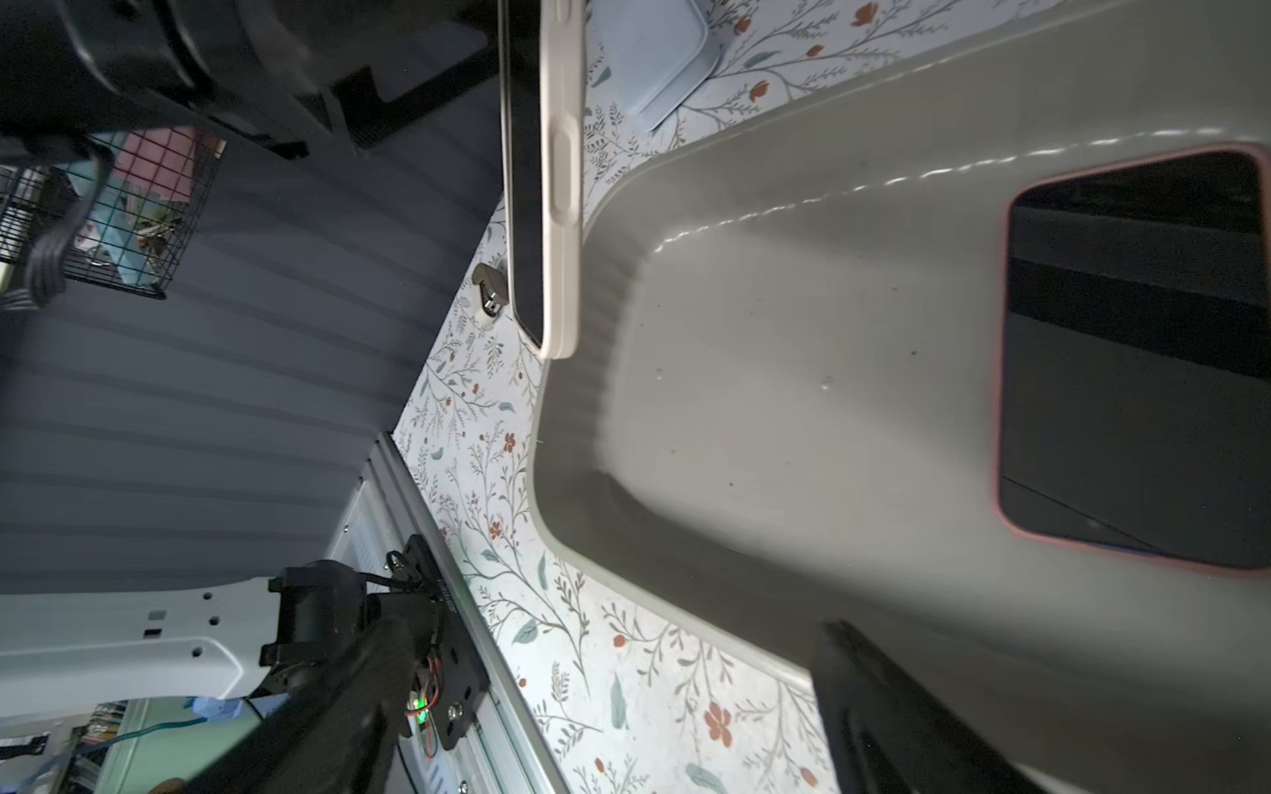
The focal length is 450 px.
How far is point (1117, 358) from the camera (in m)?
0.177
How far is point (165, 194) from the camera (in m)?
0.341
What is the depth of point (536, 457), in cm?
31.3
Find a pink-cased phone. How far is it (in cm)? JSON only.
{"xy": [1135, 356], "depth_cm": 17.4}
